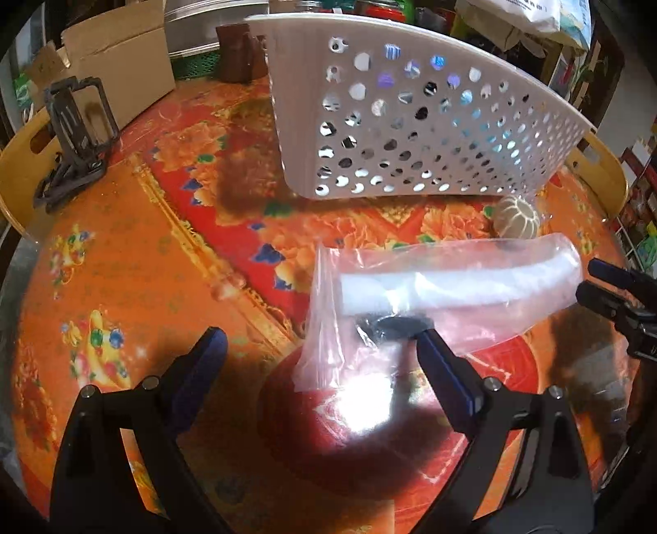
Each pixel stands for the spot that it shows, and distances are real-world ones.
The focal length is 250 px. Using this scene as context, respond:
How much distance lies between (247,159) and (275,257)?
10.8 cm

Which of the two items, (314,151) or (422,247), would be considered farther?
(422,247)

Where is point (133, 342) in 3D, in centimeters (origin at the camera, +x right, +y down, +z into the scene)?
(-11.3, 4.9, 11.6)

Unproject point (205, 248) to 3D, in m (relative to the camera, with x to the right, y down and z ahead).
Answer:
(-0.076, -0.008, 0.155)

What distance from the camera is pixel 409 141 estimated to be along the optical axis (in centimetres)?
12.5

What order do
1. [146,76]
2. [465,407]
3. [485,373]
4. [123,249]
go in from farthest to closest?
1. [146,76]
2. [123,249]
3. [485,373]
4. [465,407]

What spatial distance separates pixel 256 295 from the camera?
0.140m

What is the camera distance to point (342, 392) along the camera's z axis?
0.372 ft

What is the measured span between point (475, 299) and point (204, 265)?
166 millimetres

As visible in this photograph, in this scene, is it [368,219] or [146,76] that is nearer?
[368,219]

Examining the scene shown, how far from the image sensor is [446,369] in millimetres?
80

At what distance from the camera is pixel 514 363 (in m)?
0.118

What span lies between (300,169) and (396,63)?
8.1 centimetres

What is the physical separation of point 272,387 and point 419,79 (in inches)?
6.47

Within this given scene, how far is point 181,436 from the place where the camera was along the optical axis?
9.3 centimetres

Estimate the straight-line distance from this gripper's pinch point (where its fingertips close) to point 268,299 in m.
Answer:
0.033

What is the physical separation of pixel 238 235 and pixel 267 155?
9.2cm

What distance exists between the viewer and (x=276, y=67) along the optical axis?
89 millimetres

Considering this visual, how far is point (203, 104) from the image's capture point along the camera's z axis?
0.280 meters

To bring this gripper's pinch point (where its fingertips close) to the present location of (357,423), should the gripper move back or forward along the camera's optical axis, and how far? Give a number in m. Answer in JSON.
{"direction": "back", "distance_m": 0.025}

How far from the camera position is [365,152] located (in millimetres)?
132

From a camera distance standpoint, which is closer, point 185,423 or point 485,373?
point 185,423

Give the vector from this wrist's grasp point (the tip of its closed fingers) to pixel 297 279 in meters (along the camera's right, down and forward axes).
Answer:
(-0.014, -0.024, 0.016)

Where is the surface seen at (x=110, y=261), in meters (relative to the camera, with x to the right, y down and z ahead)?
(-0.160, 0.001, 0.143)

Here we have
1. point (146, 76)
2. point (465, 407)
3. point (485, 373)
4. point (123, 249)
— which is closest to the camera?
point (465, 407)

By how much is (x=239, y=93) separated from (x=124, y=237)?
0.267 m

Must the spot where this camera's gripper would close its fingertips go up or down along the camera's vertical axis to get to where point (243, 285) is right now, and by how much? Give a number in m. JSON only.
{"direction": "up", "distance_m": 0.020}
